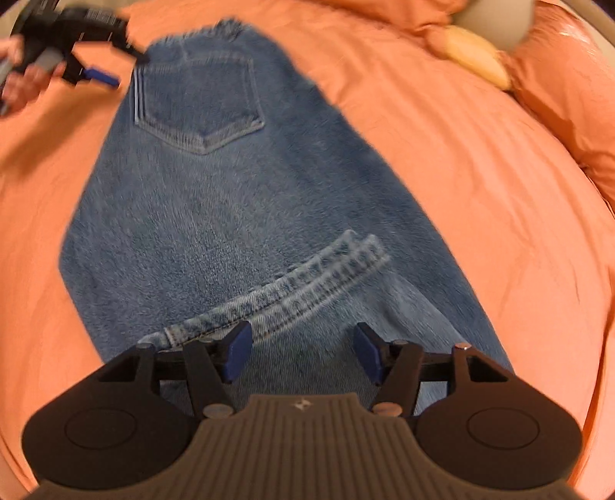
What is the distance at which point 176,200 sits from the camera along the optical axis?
206 mm

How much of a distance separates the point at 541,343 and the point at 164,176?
0.393m

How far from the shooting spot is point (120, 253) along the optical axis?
18.2 centimetres

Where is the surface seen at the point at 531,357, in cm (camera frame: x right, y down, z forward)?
(21.9, 9.5, 20.0)

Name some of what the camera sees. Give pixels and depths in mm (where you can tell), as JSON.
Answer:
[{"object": "orange bed", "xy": [481, 200], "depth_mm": 275}, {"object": "folded blue pants", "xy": [215, 215]}]

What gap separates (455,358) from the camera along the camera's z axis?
7.7cm

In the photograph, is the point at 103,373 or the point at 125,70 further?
the point at 125,70

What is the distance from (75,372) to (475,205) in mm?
410

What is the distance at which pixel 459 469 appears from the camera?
0.121 feet

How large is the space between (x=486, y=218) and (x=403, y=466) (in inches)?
11.79

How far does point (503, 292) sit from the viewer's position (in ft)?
0.746

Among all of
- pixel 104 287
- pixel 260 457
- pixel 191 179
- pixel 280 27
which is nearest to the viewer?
pixel 260 457

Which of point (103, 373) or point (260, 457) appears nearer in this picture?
point (260, 457)

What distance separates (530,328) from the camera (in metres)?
0.214

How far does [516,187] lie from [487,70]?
424 mm

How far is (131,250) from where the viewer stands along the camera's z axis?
0.185 m

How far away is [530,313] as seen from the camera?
221 mm

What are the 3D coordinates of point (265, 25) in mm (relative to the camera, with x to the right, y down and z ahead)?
(-85, -480, 432)
